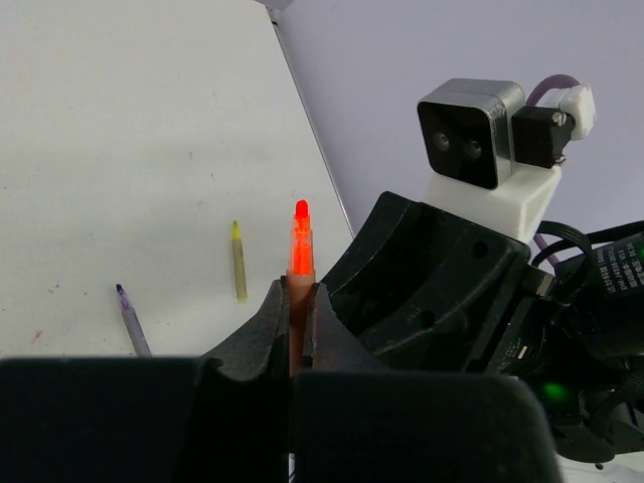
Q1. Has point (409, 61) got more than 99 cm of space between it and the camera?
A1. Nope.

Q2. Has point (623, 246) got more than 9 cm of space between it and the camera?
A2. Yep.

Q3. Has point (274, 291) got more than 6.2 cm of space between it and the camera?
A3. Yep.

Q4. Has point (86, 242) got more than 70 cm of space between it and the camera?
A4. Nope.

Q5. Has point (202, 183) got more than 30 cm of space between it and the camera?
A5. Yep.

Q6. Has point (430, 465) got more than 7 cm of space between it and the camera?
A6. Nope.

